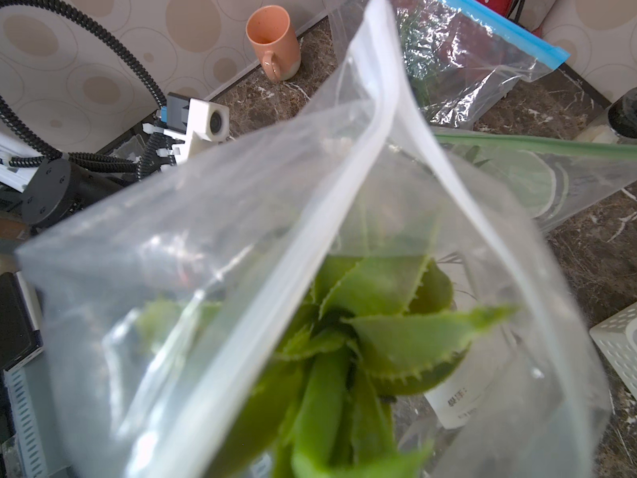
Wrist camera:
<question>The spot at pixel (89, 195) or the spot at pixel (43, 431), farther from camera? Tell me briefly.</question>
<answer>That's the spot at pixel (43, 431).</answer>
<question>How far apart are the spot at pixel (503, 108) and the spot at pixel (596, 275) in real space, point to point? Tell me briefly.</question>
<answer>About 12.4 inches apart.</answer>
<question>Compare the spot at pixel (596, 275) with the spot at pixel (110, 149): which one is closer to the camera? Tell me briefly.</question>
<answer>the spot at pixel (596, 275)</answer>
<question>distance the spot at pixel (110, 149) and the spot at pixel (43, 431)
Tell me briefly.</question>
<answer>About 21.2 inches.</answer>
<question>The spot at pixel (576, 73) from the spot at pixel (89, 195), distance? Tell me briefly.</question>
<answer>Roughly 30.9 inches in a straight line.</answer>
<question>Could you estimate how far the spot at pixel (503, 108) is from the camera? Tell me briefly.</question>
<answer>Estimated at 18.9 inches.</answer>
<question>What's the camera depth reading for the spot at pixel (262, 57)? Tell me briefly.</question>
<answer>It's 21.0 inches away.</answer>
